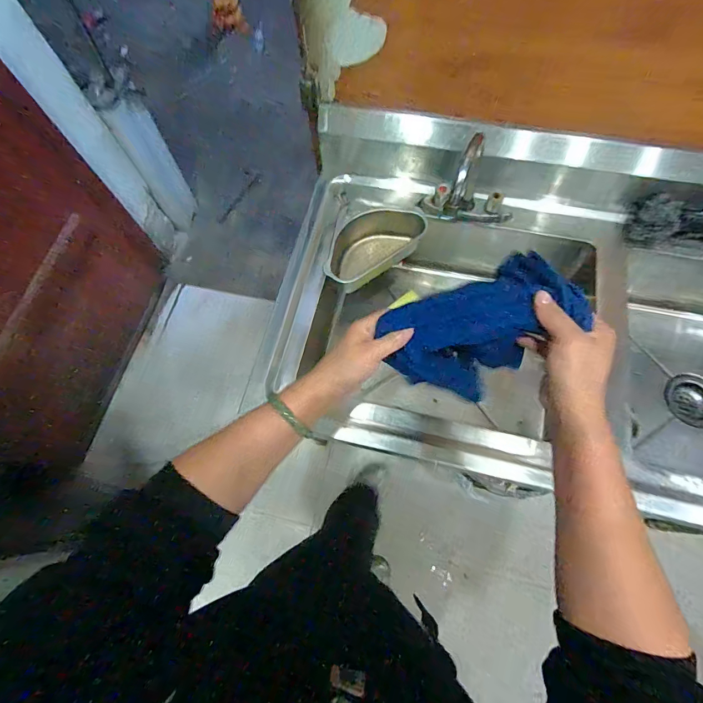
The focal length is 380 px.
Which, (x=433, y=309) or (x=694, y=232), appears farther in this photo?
(x=694, y=232)

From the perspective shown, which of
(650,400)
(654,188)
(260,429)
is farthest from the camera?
(650,400)

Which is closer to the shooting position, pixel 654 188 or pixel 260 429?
pixel 260 429

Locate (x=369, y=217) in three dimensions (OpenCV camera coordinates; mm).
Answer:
(36, -269, 766)

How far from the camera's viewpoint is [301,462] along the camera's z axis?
127.1 centimetres

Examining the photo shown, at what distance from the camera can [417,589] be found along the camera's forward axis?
1.190m

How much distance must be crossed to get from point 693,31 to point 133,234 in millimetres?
852

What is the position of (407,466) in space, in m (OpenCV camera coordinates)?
(0.186, 0.382, 1.257)

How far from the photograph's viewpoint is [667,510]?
2.572 feet

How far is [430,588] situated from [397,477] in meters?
0.339

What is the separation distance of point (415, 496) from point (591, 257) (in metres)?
0.878

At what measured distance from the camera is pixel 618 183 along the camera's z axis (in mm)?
722

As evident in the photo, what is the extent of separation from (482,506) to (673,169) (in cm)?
95.8

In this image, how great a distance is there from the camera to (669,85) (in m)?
0.635

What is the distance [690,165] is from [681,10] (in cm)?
23.0

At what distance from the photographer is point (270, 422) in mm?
371

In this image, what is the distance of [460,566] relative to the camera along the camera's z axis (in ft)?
3.760

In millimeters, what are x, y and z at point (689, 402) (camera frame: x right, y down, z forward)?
(720, 111, 817)

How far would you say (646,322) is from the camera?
929mm

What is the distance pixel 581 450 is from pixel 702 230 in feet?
2.168

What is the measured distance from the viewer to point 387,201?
75.3 centimetres

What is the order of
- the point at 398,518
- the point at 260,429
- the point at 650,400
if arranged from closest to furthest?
the point at 260,429 < the point at 650,400 < the point at 398,518
